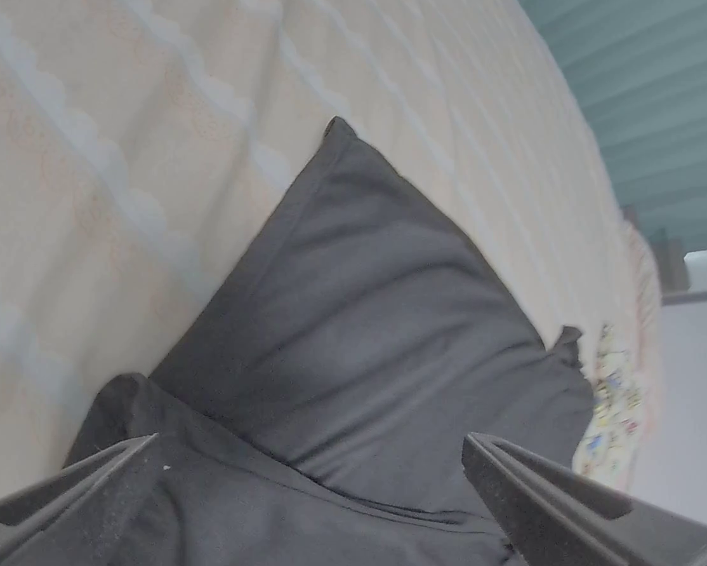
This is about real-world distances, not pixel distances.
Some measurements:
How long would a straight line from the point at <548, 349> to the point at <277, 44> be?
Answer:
Straight-line distance, the point at <548, 349> to the point at <277, 44>: 45.2 centimetres.
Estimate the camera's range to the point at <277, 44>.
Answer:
The range from the camera to the point at <277, 44> is 18.8 centimetres.
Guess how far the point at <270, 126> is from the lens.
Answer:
The depth of the point at <270, 126> is 18.0 centimetres.
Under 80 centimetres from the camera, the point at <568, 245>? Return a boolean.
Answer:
True
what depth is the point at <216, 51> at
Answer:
The camera is separated from the point at <216, 51> by 16.0 centimetres.
